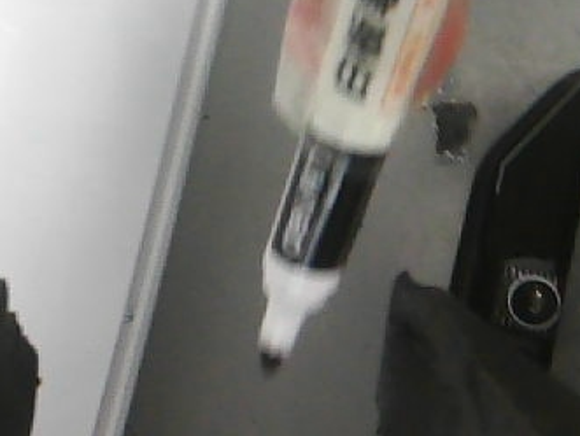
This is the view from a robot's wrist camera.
Guess how far the thin metal edge strip @ (x=177, y=167) is from the lens.
A) 6.6 inches
B) 10.4 inches
C) 26.0 inches
D) 16.5 inches
=> D)
Given the point at (x=551, y=27) and the point at (x=333, y=48), return the one closer to the camera.
A) the point at (x=551, y=27)
B) the point at (x=333, y=48)
=> B)
What is the distance between the camera and the point at (x=30, y=412)?
A) 4.7 inches
B) 10.4 inches
C) 3.2 inches
D) 7.0 inches
=> A)
The point at (x=510, y=314) farther than the point at (x=25, y=9) by?
A) 35.4 inches
B) 13.7 inches
C) 22.0 inches
D) 57.1 inches
=> C)
